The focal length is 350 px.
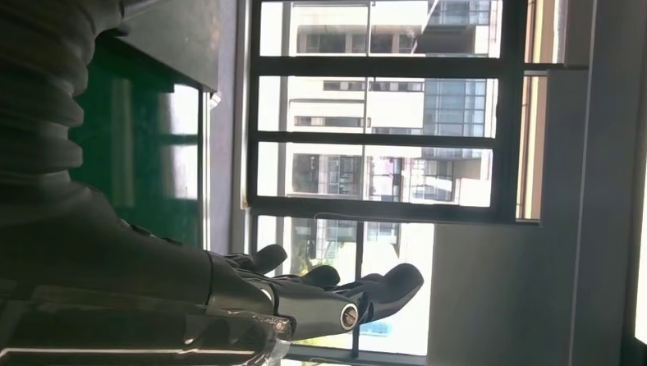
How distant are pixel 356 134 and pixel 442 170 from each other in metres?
0.784

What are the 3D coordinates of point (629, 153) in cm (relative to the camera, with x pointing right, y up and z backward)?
(212.5, 20.3, -242.2)

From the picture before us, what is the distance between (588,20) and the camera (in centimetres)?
253.6

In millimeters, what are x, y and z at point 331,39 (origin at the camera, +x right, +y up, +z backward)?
(71, 1277, -3147)

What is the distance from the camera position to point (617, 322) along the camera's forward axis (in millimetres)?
2413

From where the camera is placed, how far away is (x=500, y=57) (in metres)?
2.813

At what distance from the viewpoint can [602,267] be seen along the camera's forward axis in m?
2.451

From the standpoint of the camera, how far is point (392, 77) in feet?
9.889

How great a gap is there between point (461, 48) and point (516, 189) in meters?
1.231

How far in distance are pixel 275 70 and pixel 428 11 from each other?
1396mm

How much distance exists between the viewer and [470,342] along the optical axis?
9.159ft

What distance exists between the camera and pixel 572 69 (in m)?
2.602

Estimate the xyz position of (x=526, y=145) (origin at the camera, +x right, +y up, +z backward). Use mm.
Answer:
(1616, 297, -2788)

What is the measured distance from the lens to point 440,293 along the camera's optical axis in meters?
2.867

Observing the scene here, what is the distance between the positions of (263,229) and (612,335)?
273.4cm

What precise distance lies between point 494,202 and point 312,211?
1.504 metres

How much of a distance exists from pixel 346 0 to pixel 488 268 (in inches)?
100.68

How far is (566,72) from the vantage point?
2615 mm
